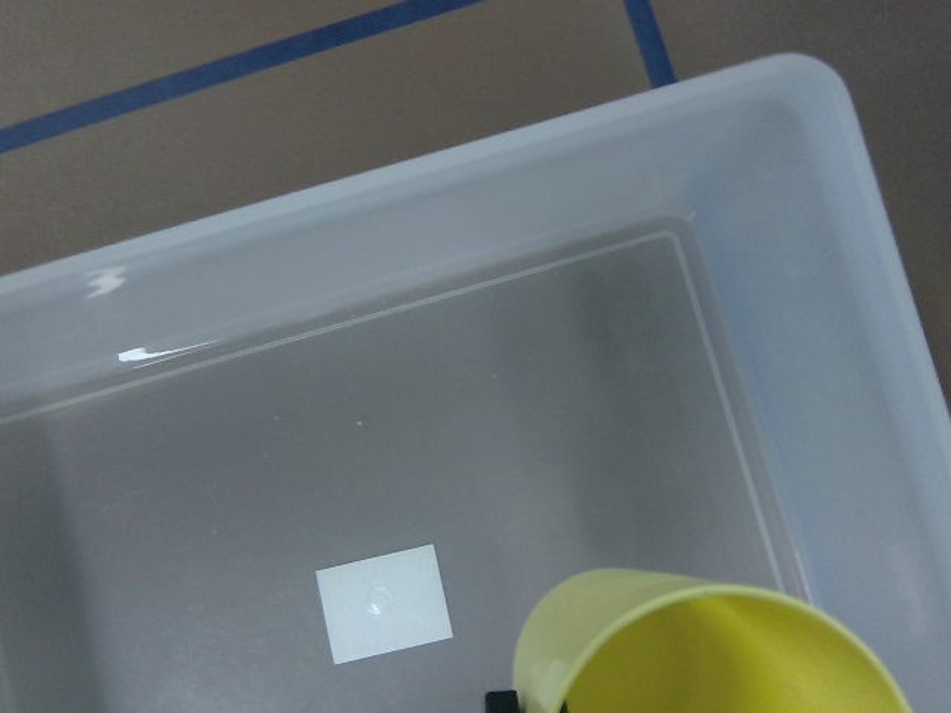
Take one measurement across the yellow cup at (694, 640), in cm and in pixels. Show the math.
True size ≈ 9.5 cm
Edges: (519, 640), (861, 640)
Size in pixels = 861 - 519 = 342 px
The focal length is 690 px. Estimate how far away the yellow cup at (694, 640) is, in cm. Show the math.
Depth = focal length · true size / size in pixels = 690 · 9.5 / 342 = 19.2 cm
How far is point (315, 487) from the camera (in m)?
0.262
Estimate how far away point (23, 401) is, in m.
0.265
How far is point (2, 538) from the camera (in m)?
0.263
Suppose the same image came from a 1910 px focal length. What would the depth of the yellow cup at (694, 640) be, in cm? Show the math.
Depth = focal length · true size / size in pixels = 1910 · 9.5 / 342 = 53.1 cm
